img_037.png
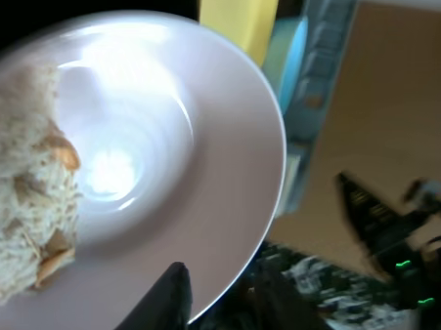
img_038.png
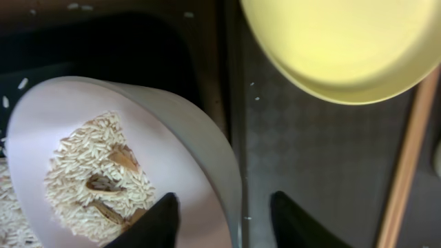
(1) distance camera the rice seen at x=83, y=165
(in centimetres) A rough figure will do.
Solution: 12 cm.
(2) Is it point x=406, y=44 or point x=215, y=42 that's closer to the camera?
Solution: Point x=215, y=42.
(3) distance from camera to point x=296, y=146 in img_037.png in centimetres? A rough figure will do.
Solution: 47 cm.
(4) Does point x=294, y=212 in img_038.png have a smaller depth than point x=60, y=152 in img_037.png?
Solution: Yes.
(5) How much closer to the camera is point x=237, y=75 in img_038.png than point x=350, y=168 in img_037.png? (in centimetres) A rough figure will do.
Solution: 82 cm.
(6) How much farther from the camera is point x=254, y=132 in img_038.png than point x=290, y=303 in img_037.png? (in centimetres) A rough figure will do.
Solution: 10 cm.
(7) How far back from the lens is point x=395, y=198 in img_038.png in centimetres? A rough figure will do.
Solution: 21 cm.
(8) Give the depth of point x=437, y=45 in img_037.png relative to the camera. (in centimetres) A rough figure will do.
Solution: 90 cm.
